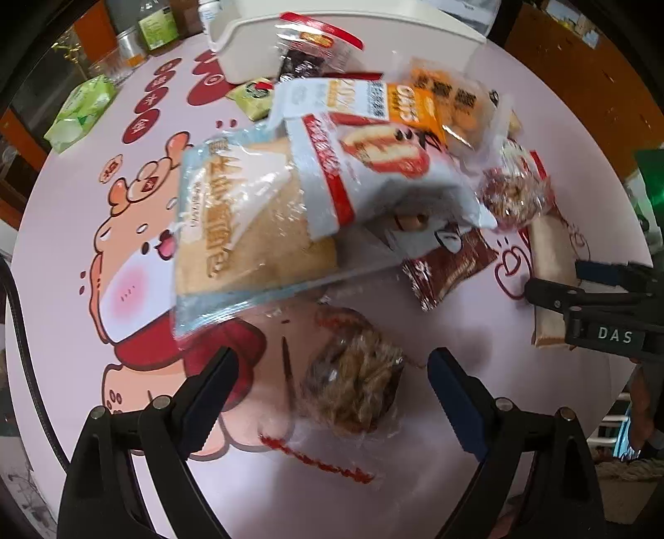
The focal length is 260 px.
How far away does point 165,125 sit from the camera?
0.190 metres

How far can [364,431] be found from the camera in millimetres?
102

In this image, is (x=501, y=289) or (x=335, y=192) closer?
(x=335, y=192)

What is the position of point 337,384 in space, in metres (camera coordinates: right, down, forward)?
(0.003, 0.045, 0.104)

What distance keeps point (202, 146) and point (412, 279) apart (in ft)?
0.576

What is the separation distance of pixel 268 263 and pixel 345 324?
5.4 cm

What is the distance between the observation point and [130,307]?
0.137 m

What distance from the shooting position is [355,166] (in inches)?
3.94

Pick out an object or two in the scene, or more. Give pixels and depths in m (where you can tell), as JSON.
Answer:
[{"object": "green tissue pack", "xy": [81, 111]}, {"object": "large toast-bread bag", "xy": [244, 223], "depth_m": 0.126}, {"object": "white-and-red bag", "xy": [374, 165], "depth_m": 0.098}, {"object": "white tray", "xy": [257, 46]}]

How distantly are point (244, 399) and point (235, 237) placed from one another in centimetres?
8.8

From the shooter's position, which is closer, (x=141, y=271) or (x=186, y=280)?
(x=186, y=280)

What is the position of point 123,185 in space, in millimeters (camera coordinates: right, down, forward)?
(-192, -89, 167)

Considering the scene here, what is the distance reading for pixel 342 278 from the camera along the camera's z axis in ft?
0.444

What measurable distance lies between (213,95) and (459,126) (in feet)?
0.809

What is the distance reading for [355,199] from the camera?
0.095 meters

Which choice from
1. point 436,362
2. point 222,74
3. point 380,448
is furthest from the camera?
point 222,74

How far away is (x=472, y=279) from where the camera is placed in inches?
5.95

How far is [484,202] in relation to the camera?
164 mm
